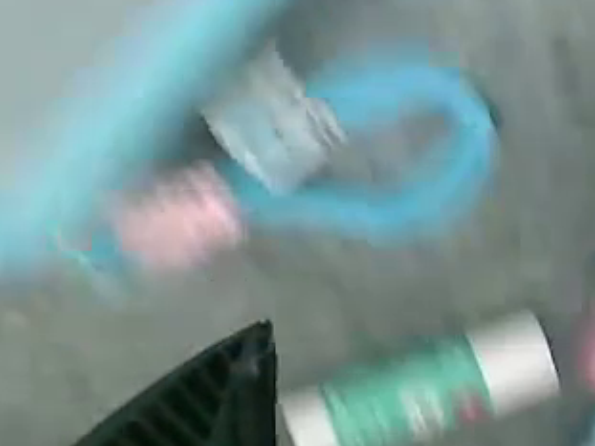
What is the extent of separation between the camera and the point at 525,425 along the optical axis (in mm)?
277

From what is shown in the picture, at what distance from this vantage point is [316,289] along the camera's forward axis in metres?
0.265

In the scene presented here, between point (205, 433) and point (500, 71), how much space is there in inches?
7.07

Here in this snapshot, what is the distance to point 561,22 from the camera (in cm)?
25.6

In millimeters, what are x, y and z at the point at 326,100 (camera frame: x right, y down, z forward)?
(9, -36, 255)

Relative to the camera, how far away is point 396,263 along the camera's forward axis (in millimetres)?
265

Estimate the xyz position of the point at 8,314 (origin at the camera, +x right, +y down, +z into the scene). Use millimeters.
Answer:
(-85, 27, 261)

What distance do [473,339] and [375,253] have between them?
4.2 centimetres

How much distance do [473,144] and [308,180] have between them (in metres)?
0.051

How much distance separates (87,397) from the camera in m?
0.267

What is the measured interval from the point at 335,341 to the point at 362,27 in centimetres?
9.6

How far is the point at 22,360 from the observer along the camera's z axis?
0.865ft

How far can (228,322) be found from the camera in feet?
0.870

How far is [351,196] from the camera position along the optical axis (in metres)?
0.260

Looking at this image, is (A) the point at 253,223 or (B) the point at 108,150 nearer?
(B) the point at 108,150

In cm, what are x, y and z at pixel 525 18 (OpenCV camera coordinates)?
(6.8, -6.2, 25.5)

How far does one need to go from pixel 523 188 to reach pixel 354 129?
5.6cm

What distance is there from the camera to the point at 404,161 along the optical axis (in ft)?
0.852

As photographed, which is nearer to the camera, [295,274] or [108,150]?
[108,150]

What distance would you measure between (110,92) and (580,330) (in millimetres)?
163

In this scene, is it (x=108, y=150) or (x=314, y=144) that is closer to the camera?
(x=108, y=150)
